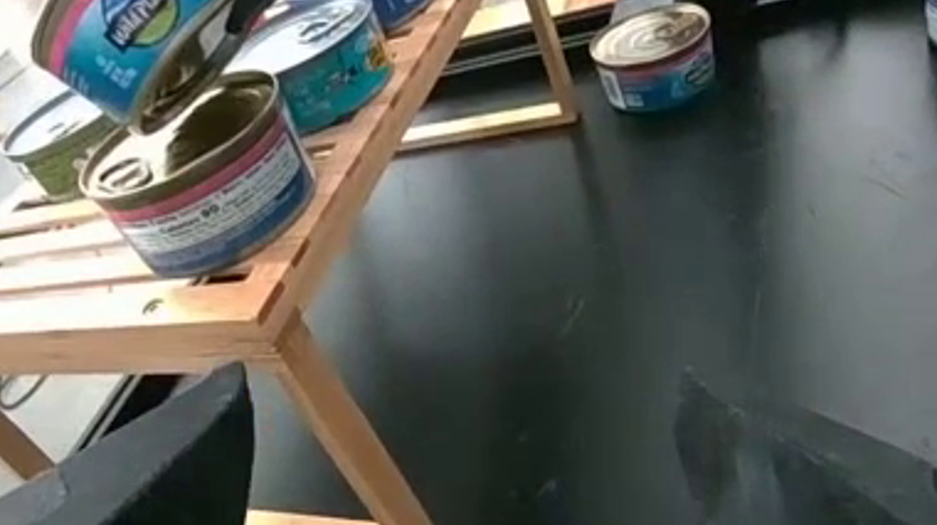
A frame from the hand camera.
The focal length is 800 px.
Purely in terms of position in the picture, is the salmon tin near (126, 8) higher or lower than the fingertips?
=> higher
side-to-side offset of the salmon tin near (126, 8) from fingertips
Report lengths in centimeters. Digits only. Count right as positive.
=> -10.0
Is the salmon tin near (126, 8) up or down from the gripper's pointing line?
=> up
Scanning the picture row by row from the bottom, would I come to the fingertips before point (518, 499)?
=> no
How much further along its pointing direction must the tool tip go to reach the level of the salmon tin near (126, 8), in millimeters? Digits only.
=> 180
